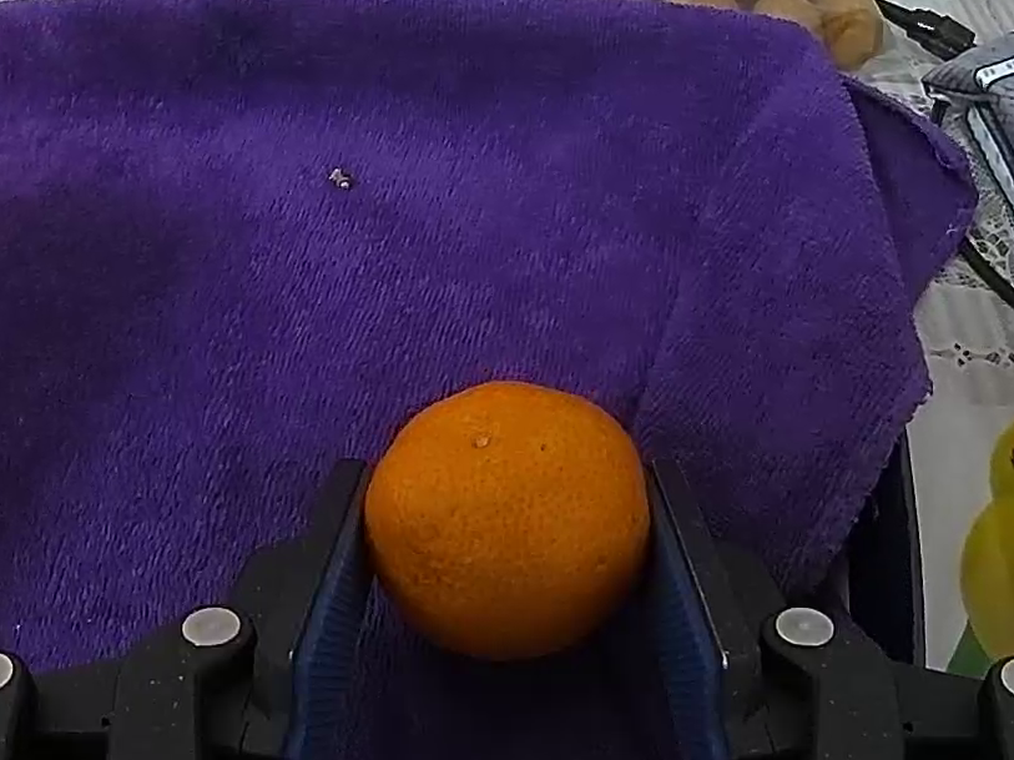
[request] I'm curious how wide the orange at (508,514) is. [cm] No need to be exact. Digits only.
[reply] 4
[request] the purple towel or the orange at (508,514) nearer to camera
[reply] orange
